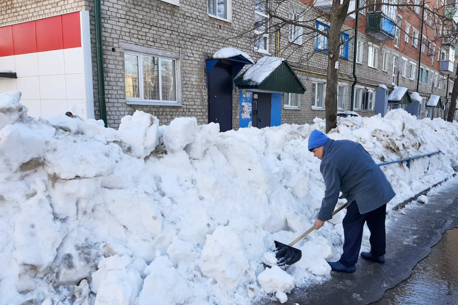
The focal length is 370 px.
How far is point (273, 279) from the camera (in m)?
3.37
